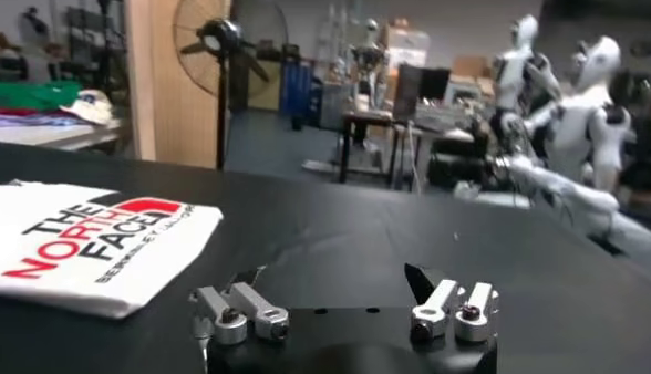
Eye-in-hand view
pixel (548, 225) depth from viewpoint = 65.0 centimetres
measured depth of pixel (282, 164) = 391.4 centimetres
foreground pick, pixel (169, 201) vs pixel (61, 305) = pixel (61, 305)
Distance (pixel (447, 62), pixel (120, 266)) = 744.9 centimetres
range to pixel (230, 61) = 151.5 centimetres
